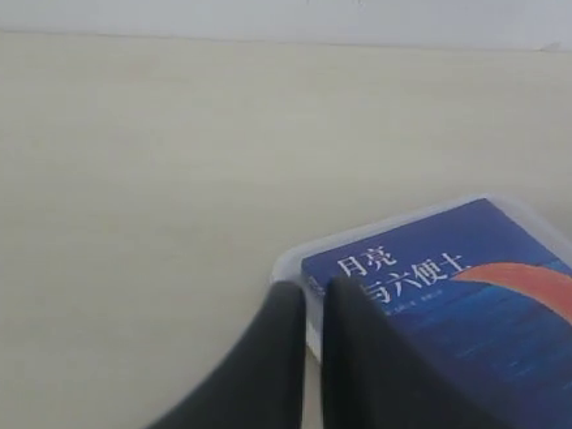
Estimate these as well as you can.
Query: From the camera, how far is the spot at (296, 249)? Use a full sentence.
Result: The distance between the lens and the spot at (296, 249) is 0.406 m.
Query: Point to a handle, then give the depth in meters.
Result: I don't see a handle.
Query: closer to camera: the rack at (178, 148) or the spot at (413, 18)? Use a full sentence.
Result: No rack in view, so I can't say.
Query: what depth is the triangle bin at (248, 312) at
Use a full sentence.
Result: I don't see the triangle bin anywhere in the frame.
